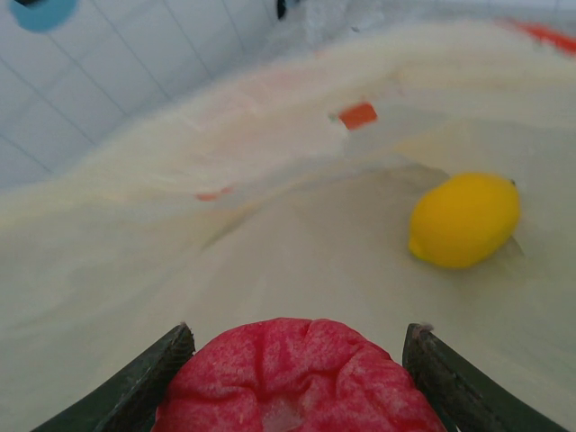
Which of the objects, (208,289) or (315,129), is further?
(315,129)

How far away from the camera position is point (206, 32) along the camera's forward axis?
58.0cm

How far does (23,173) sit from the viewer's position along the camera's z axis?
19.06 inches

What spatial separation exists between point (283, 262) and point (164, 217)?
178mm

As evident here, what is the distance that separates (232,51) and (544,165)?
524 millimetres

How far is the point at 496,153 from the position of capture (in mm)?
327

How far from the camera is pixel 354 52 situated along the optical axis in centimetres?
48.6

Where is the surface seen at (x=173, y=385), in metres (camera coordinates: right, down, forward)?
(-0.026, 0.037, 0.077)

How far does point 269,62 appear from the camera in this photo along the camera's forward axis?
0.543m

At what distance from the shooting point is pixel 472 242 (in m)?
0.251

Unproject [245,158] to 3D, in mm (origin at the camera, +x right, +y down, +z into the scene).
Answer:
(-57, -72, 439)

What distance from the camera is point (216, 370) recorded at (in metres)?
0.076

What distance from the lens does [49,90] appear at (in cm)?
46.4

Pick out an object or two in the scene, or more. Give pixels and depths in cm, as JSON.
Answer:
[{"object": "lemon", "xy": [463, 221], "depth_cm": 24.8}]

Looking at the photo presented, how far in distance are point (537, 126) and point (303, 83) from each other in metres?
0.284

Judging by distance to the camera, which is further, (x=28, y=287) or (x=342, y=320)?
(x=28, y=287)

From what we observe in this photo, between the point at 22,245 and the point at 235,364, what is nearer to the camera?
the point at 235,364

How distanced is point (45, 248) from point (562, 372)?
0.531m
